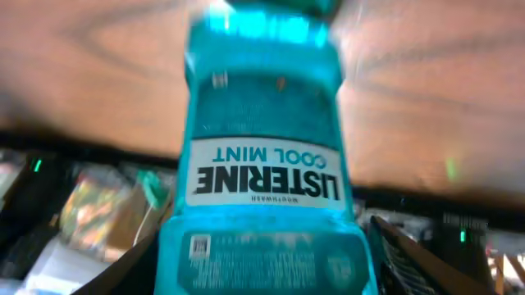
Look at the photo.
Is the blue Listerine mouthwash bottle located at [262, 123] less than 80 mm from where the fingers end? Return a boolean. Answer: True
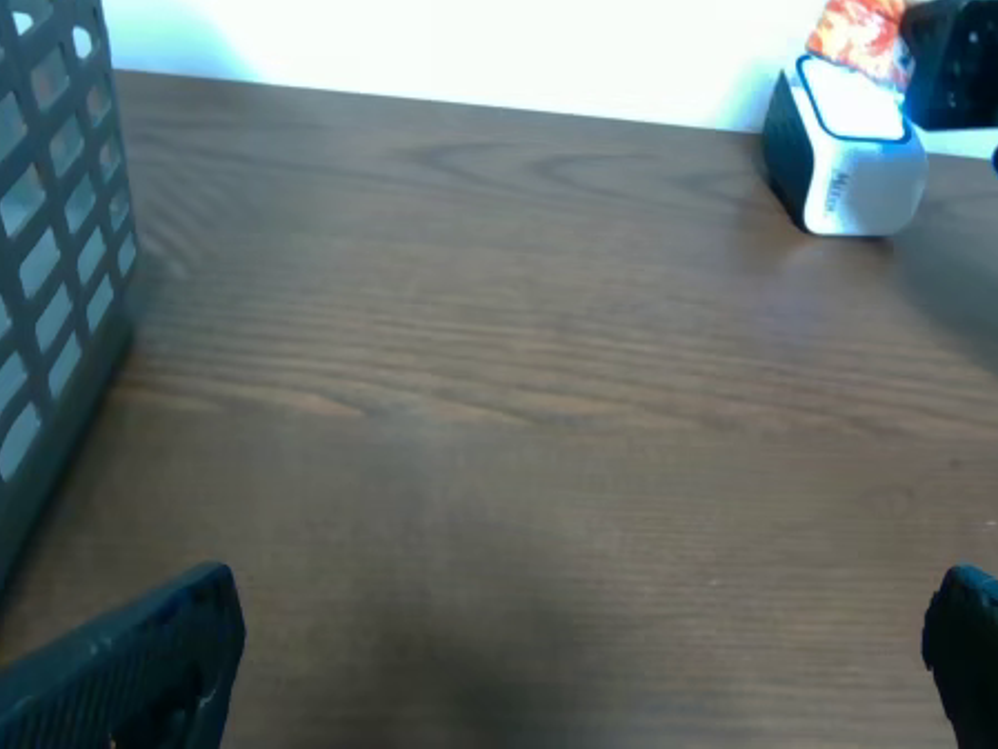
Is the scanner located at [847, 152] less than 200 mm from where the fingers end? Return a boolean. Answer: False
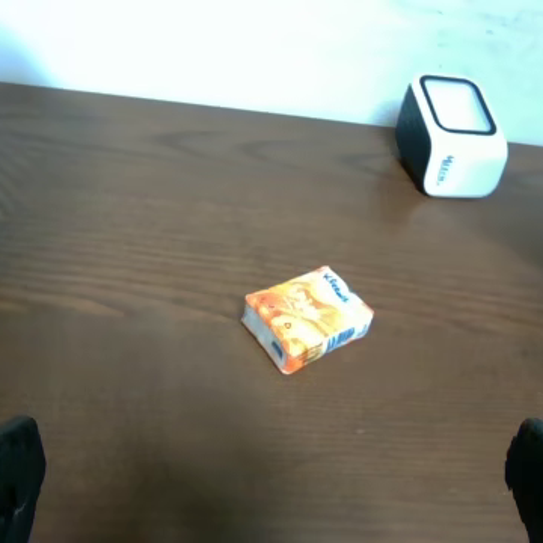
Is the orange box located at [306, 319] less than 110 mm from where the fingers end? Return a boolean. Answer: False
